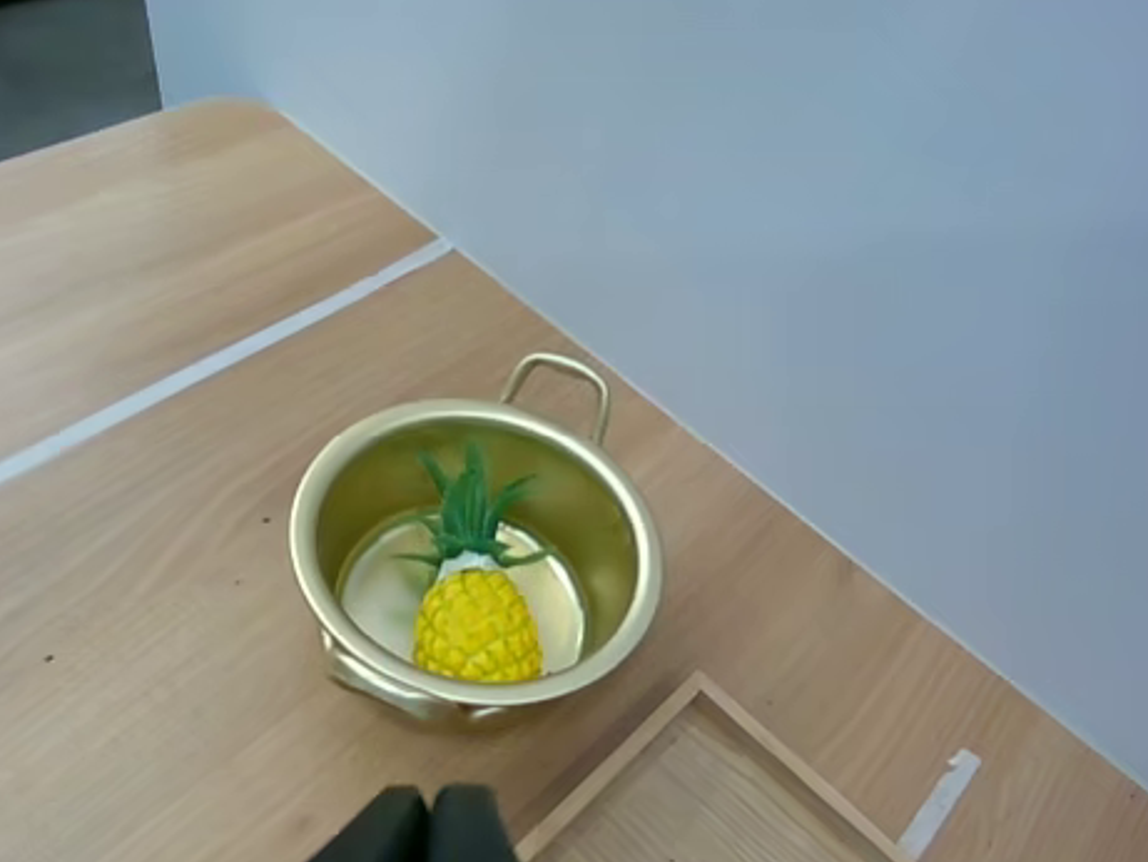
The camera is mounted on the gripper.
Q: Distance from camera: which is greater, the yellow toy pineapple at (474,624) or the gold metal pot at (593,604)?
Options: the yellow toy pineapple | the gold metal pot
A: the gold metal pot
